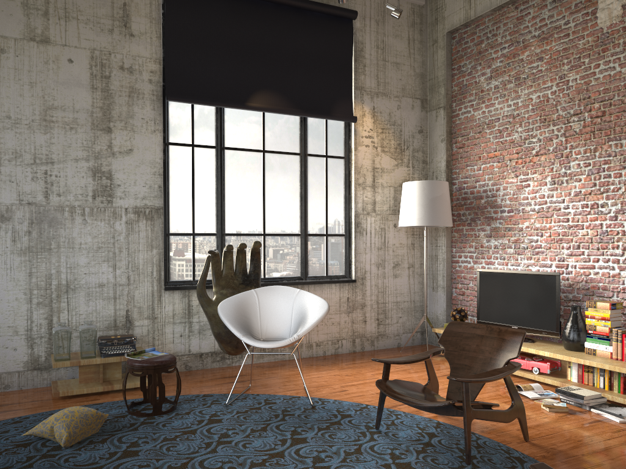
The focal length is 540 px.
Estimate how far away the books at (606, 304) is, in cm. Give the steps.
Opposite edges: (585, 303), (622, 306)
Actual span ~ 36.0 cm
Span in pixels = sqrt((622 - 585)**2 + (306 - 303)**2) = 37 px
Distance = focal length * actual span / span in pixels = 540 * 36.0 / 37 = 525.4 cm
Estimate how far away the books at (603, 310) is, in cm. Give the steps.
Opposite edges: (585, 310), (622, 311)
Actual span ~ 35.8 cm
Span in pixels = sqrt((622 - 585)**2 + (311 - 310)**2) = 37 px
Distance = focal length * actual span / span in pixels = 540 * 35.8 / 37 = 522.5 cm
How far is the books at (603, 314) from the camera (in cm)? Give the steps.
Opposite edges: (585, 313), (621, 315)
Actual span ~ 35.5 cm
Span in pixels = sqrt((621 - 585)**2 + (315 - 313)**2) = 36 px
Distance = focal length * actual span / span in pixels = 540 * 35.5 / 36 = 532.5 cm
